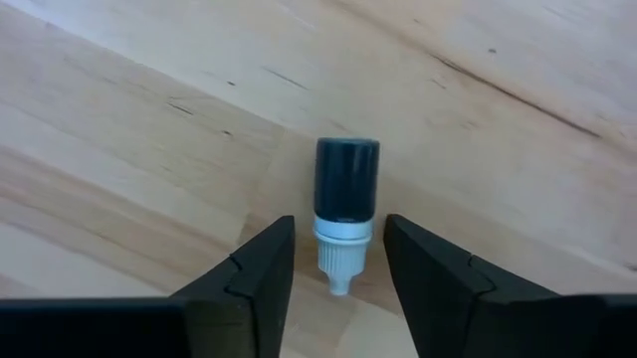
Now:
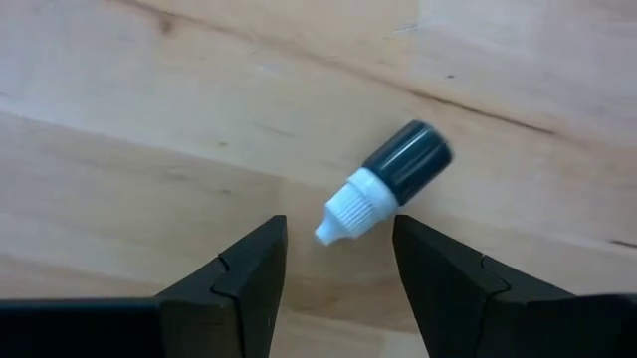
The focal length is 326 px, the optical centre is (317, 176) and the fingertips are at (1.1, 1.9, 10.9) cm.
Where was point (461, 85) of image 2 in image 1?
[502, 62]
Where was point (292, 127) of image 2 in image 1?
[304, 77]
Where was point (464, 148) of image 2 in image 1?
[488, 135]
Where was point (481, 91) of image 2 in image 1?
[523, 74]
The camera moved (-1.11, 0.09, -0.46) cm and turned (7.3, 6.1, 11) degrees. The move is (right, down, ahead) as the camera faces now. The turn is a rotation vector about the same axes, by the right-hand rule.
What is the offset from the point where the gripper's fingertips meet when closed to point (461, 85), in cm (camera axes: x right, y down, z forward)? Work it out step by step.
In image 1: (502, 62)
Lens distortion: small
Without the rotation = (502, 62) rotated by (-7.3, -6.1, -11) degrees = (434, 84)
Shift in x = 434 - 461 = -27 px
Pixels from centre = 434 - 317 = 117 px
Depth = (focal length × move right - pixels from centre × move ahead) / shift = (326 × (-1.11) - 117 × (-0.46)) / (-27) = (-361.86 - (-53.82)) / (-27) = -308.04 / (-27) = 11.4 cm
Right of the camera = (x - centre x) × depth / focal length = (461 - 317) × 11.4 / 326 = 5.0 cm
Down from the camera = (y - centre y) × depth / focal length = (85 - 176) × 11.4 / 326 = -3.2 cm
From the fingertips = (right, down, depth) - fingertips = (5.0, -3.2, 11.4) - (1.1, 1.9, 10.9) = (3.9, -5.1, 0.5) cm
Between the fingers? no
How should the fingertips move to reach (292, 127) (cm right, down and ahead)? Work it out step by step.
In image 1: (304, 77)
Lens distortion: small
Without the rotation = (304, 77) rotated by (-7.3, -6.1, -11) degrees = (256, 127)
Shift in x = 256 - 292 = -36 px
Pixels from centre = 256 - 317 = -61 px
Depth = (focal length × move right - pixels from centre × move ahead) / shift = (326 × (-1.11) - (-61) × (-0.46)) / (-36) = (-361.86 - 28.06) / (-36) = -389.92 / (-36) = 10.8 cm
Right of the camera = (x - centre x) × depth / focal length = (292 - 317) × 10.8 / 326 = -0.8 cm
Down from the camera = (y - centre y) × depth / focal length = (127 - 176) × 10.8 / 326 = -1.6 cm
From the fingertips = (right, down, depth) - fingertips = (-0.8, -1.6, 10.8) - (1.1, 1.9, 10.9) = (-1.9, -3.5, -0.1) cm
Between the fingers? no
